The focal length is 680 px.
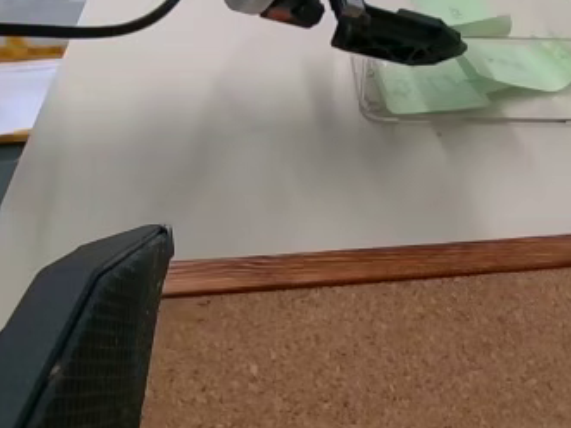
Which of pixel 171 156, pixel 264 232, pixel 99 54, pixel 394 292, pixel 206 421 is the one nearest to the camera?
pixel 206 421

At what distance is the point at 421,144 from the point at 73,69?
0.213 m

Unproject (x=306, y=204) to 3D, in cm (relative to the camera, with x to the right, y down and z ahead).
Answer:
(1.0, -0.5, 32.7)

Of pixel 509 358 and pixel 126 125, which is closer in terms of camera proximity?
pixel 509 358

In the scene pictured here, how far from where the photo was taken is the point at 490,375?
0.807 ft

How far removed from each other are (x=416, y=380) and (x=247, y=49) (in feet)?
0.856

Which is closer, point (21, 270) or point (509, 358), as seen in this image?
point (509, 358)

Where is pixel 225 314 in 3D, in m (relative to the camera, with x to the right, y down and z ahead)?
(-0.023, 0.039, 0.268)

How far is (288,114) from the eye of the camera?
0.381 metres

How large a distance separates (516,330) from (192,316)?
126mm

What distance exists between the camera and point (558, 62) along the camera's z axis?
41.2 centimetres

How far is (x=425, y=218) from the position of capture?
0.322 m

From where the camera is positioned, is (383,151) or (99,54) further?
(99,54)

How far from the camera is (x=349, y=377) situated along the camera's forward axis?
24.6cm

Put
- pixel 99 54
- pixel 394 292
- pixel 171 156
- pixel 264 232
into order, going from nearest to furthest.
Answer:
pixel 394 292, pixel 264 232, pixel 171 156, pixel 99 54

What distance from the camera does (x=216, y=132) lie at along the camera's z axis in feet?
1.206

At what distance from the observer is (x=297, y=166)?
348 millimetres

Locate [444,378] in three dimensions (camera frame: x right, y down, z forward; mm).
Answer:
(58, 60, 245)

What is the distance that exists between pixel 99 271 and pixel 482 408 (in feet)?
0.632

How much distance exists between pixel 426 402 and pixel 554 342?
0.060 metres

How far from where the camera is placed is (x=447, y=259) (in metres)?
0.290

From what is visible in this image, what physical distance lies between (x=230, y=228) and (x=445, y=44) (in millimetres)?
149

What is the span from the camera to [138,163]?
0.348m
